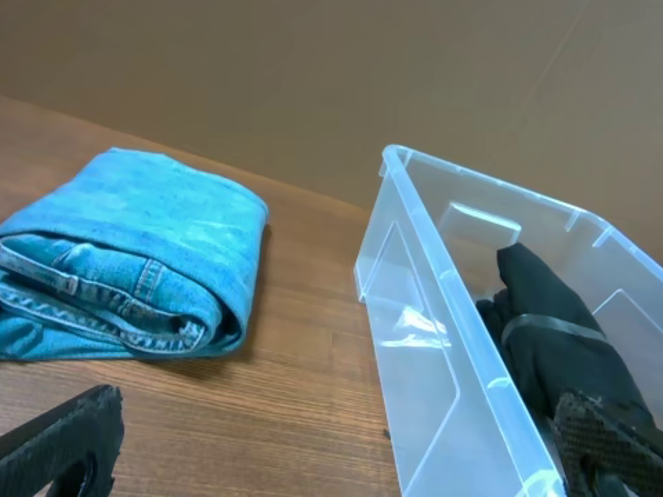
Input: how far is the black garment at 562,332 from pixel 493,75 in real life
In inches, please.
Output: Around 13.7 inches, point to point.
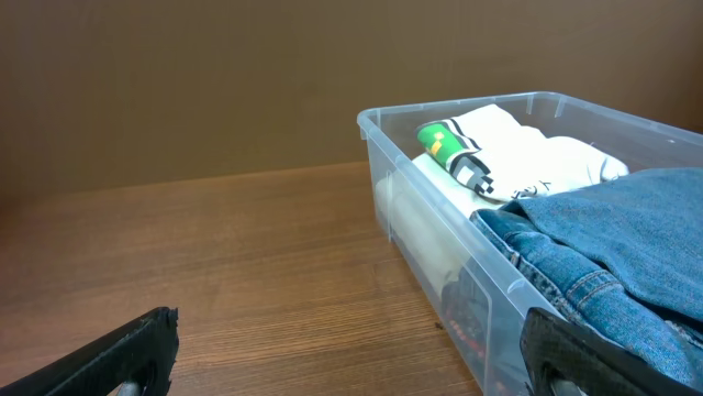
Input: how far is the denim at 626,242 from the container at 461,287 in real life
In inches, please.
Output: Around 4.0 inches, point to point.
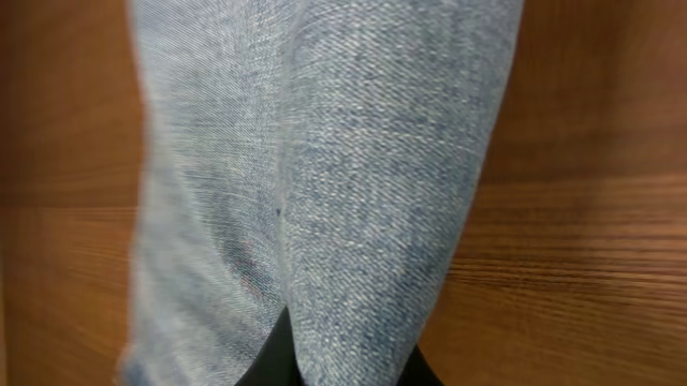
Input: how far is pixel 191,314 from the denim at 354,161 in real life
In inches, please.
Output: Around 7.1 inches, point to point.
